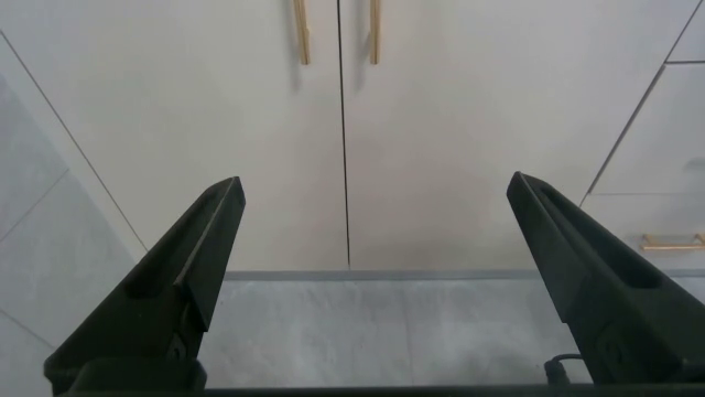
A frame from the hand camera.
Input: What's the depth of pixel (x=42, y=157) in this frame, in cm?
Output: about 49.3 centimetres
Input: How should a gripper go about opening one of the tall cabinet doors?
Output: Grasp its slim vertical handle and pull gently outward, leaving room for the door to swing.
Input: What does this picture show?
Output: Two dark gripper fingers frame a view of pale cabinet doors with gold-toned handles, above a grey tiled floor.
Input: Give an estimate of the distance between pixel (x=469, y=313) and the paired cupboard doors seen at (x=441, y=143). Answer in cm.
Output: about 41.1 centimetres
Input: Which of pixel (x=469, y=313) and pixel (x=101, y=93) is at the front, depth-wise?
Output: pixel (x=101, y=93)
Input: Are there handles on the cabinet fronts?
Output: Yes, there are handles on the cabinet fronts.
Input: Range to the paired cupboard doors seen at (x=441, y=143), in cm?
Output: about 48.4 centimetres
